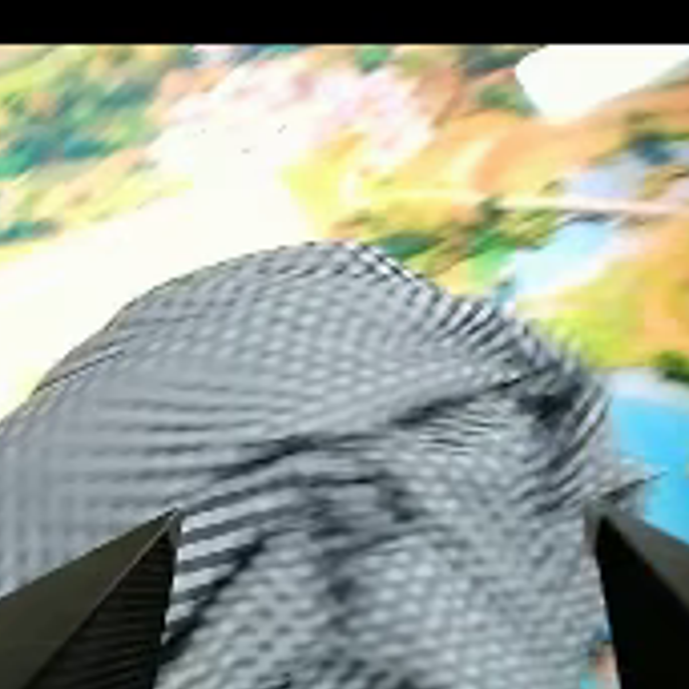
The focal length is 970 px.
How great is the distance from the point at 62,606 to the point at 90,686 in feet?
0.040

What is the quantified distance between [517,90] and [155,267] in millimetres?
258

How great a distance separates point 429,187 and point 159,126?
0.154 meters

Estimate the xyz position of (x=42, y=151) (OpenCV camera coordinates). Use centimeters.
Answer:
(-15.5, -9.9, 50.5)

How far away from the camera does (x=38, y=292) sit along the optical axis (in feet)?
1.563

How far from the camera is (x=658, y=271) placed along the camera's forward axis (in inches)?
22.94

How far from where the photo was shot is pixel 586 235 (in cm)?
57.7

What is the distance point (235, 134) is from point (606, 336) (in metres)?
0.238

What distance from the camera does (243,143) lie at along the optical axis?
538 millimetres

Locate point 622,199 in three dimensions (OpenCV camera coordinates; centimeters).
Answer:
(17.0, -8.9, 59.5)

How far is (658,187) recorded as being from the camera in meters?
0.606

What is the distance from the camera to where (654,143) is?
61.8cm

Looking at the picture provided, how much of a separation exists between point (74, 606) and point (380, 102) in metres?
0.497

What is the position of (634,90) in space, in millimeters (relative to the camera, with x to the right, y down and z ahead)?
(187, -163, 630)

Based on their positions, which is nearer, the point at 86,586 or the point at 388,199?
the point at 86,586

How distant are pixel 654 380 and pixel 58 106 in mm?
361

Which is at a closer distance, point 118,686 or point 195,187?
point 118,686

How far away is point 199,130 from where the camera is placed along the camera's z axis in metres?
0.536

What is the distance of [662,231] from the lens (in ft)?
1.951

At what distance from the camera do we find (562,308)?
0.554 m

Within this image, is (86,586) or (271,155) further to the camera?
(271,155)
